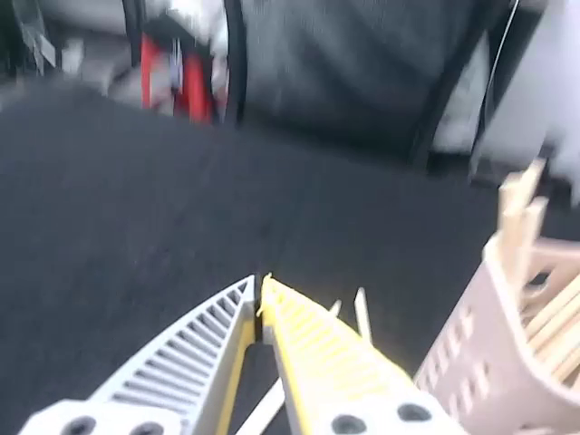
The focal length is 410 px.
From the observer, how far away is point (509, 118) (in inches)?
56.78

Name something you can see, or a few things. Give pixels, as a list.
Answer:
- basket (507,354)

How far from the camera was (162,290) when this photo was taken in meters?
0.339

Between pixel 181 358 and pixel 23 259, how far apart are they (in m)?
0.324

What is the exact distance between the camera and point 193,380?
84 mm

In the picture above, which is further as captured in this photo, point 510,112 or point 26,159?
point 510,112

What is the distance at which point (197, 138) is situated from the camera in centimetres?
50.2

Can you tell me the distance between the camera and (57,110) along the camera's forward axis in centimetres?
51.5

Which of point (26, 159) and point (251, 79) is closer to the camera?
point (26, 159)

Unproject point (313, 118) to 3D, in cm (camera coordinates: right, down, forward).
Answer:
(6.1, -17.4, 76.3)

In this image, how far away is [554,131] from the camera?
4.556 feet

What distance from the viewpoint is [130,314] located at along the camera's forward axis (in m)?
0.320

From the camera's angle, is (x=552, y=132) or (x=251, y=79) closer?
(x=251, y=79)

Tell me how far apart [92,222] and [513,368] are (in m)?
0.354

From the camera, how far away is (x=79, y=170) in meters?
0.436

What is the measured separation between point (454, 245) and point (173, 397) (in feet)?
1.258

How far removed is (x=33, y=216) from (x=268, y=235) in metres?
0.219

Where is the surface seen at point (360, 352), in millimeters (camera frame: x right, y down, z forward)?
(18, 31, 93)
